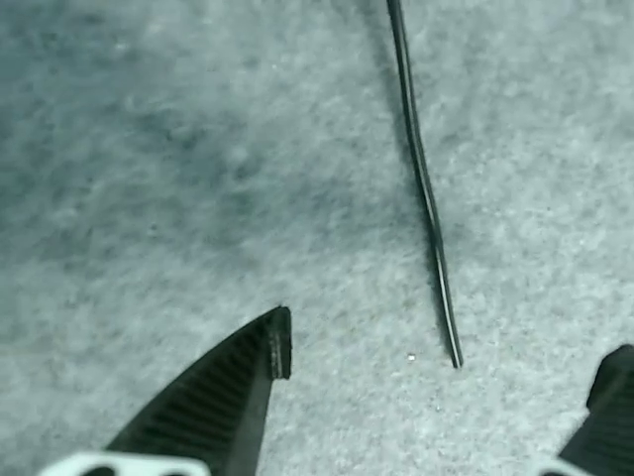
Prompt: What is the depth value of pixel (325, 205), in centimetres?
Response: Approx. 13.7cm.

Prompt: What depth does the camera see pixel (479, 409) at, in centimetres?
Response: Approx. 16.0cm.

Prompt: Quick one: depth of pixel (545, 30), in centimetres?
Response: Approx. 12.8cm.

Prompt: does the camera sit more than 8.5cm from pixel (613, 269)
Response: Yes.

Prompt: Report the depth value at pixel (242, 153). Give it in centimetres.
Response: Approx. 13.1cm.

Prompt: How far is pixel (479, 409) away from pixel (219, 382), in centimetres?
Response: Approx. 10.5cm.

